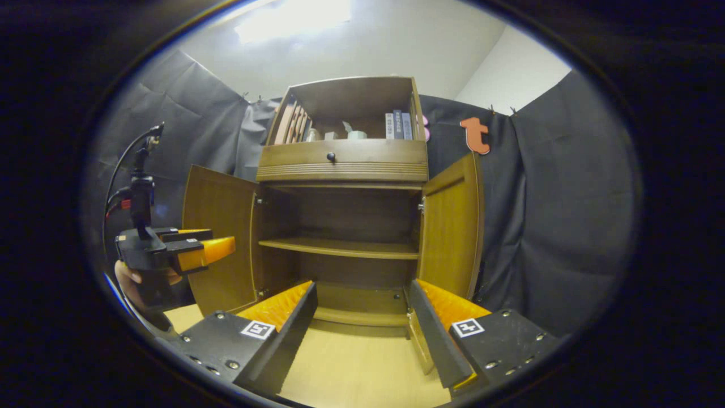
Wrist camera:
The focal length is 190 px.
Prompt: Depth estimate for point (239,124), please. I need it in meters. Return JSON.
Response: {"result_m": 0.785}

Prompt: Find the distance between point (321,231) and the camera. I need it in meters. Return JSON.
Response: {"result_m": 0.866}

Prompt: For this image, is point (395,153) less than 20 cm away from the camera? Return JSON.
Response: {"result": false}

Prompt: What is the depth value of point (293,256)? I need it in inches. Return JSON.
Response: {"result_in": 31.9}

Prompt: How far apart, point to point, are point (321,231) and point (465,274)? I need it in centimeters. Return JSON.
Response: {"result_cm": 74.2}

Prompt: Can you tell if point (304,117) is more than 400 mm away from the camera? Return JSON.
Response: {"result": true}

